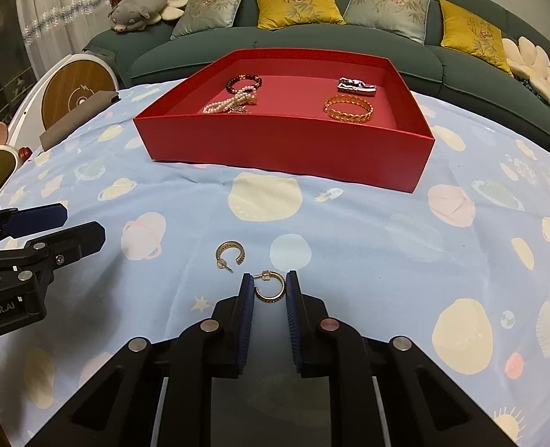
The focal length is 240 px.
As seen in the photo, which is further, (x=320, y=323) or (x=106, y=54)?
(x=106, y=54)

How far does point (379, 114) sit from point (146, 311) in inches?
11.33

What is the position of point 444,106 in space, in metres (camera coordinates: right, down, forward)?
(0.251, -0.169, 0.254)

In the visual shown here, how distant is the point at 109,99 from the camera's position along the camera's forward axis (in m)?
0.368

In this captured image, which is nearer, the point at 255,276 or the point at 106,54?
the point at 255,276

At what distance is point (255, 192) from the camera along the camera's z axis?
16.9cm

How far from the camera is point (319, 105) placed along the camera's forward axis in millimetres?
253

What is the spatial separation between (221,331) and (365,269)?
87mm

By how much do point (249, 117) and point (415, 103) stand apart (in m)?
0.136

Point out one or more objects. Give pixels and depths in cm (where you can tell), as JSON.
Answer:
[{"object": "gold cuff", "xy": [347, 108]}, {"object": "red tray", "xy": [284, 147], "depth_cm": 16.1}]

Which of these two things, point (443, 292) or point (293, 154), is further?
point (293, 154)

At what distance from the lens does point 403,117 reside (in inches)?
7.46

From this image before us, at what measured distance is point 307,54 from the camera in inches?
11.29

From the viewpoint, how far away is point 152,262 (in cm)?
14.1

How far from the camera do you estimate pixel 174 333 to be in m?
0.112

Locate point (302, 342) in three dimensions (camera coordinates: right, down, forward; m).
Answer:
(0.009, 0.041, 0.075)

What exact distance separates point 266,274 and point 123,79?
1372 mm

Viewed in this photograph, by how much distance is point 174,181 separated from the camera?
0.187 metres
